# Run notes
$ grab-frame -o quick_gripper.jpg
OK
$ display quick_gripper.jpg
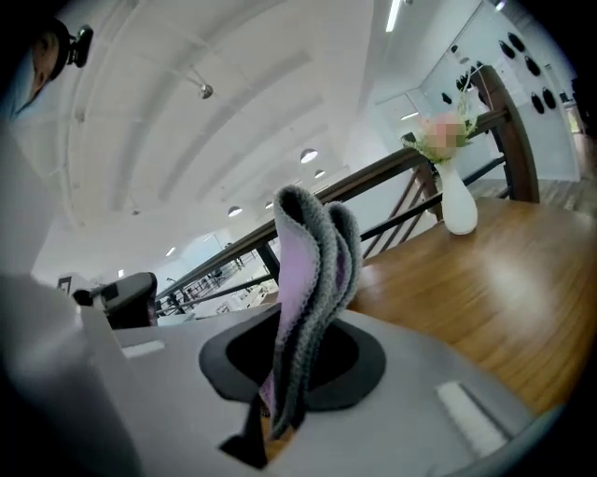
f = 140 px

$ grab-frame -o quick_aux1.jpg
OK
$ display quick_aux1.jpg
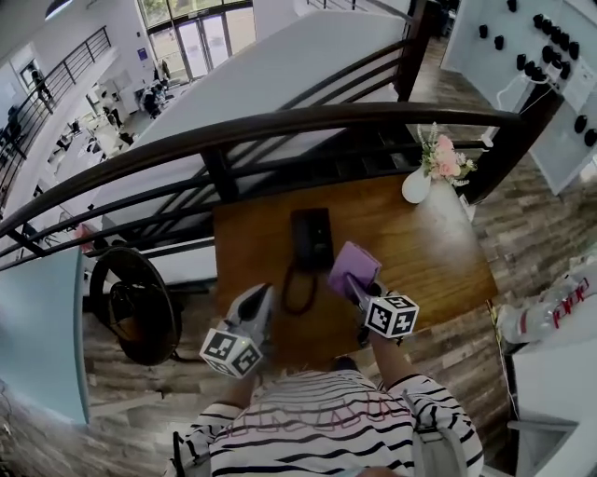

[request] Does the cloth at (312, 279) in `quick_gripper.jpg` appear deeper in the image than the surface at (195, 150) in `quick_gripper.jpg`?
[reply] no
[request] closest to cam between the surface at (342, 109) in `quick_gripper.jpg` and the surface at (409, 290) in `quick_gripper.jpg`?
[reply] The surface at (409, 290) in `quick_gripper.jpg` is the nearer one.
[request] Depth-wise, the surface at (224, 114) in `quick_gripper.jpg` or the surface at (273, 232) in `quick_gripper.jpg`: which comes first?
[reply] I'd say the surface at (273, 232) in `quick_gripper.jpg`.
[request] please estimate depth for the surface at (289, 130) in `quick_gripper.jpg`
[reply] Maybe 4.22 m.
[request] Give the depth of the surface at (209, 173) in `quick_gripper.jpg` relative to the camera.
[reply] About 4.48 m from the camera.
